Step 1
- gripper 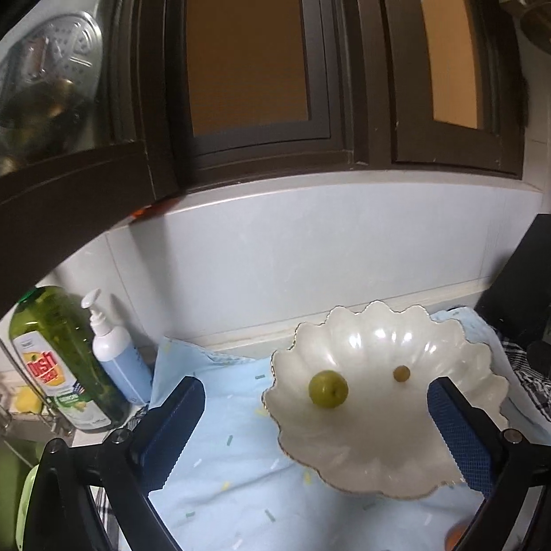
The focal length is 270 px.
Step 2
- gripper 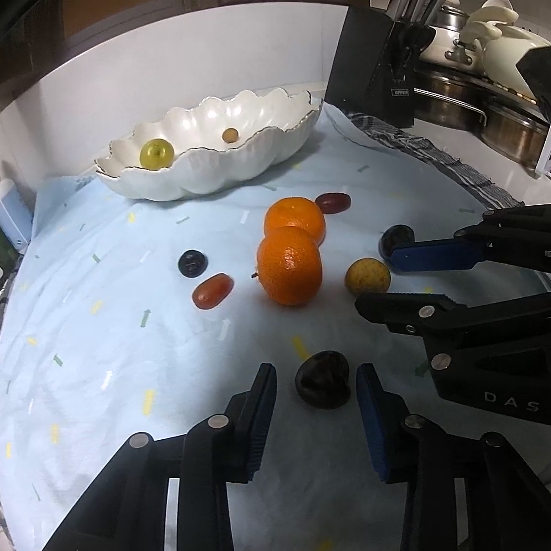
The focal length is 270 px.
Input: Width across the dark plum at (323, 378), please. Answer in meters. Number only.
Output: 0.026
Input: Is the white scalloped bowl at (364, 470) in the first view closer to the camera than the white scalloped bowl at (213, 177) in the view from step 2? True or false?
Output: false
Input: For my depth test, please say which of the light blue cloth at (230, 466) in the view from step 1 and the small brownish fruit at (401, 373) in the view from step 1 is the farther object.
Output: small brownish fruit
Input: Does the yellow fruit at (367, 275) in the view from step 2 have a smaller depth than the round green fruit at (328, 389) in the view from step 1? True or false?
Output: true
